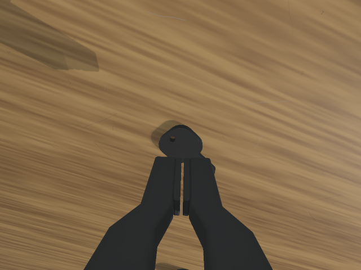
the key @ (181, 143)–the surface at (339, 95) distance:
8.8 cm
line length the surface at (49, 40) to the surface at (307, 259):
26.7 cm
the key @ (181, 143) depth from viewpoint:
12.7 cm
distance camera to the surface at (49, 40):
10.1 cm
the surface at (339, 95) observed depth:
10.8 cm
